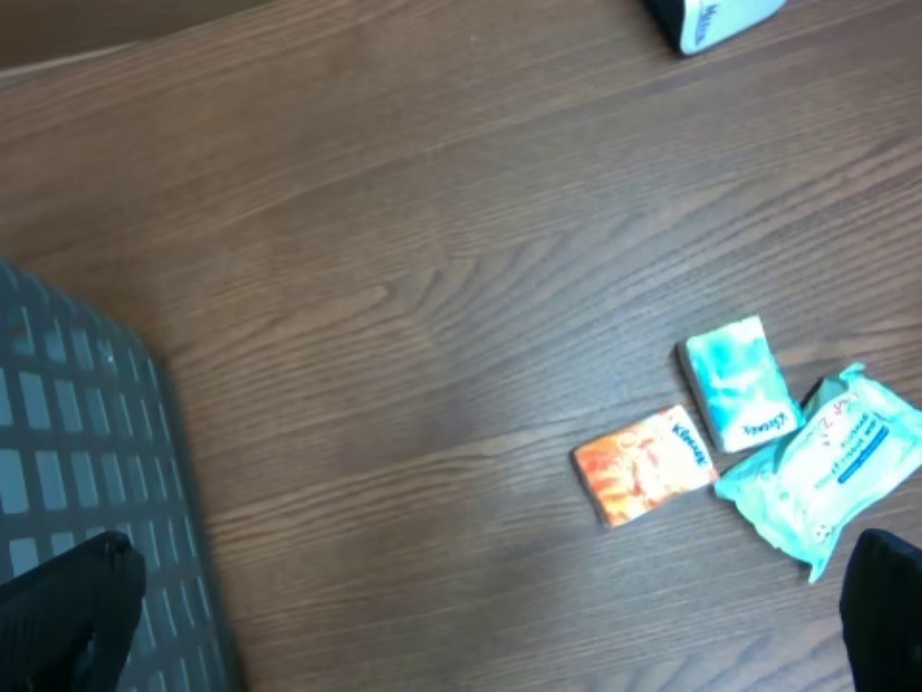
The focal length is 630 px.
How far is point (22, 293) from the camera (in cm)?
28.9
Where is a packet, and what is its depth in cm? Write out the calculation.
Position in the image: (813, 479)
Edge pixels: (762, 536), (896, 396)
Span in the image = sqrt((896 - 762)^2 + (536 - 396)^2) = 194 px
Physical span: about 11.9 cm
Depth = focal length * physical span / span in the image = 630 * 11.9 / 194 = 38.6 cm
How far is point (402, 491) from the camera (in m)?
0.418
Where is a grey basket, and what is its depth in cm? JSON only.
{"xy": [20, 443], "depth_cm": 25.4}
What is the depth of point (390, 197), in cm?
45.4
